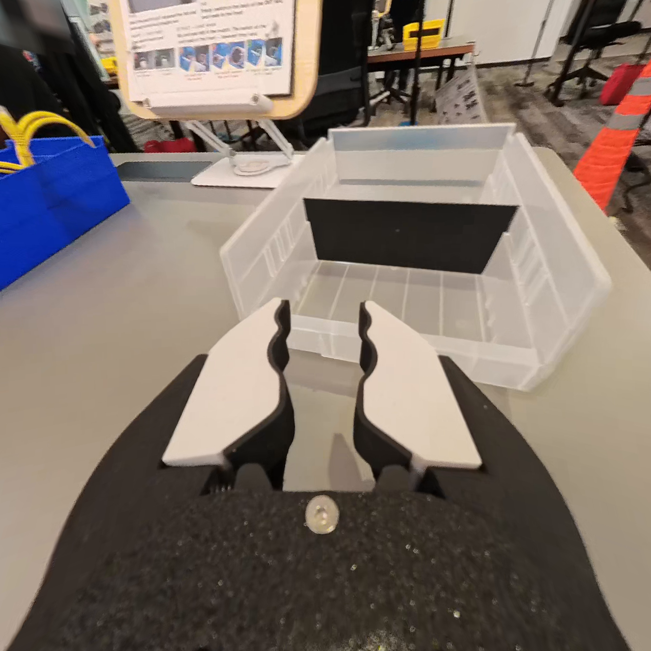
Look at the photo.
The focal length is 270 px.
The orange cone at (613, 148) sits 1252 mm from the camera.
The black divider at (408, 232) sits 277 mm from the camera.
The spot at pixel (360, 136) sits 344 mm from the camera.
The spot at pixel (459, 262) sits 286 mm from the camera.
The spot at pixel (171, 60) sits 410 mm from the camera.
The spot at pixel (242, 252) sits 196 mm from the camera.
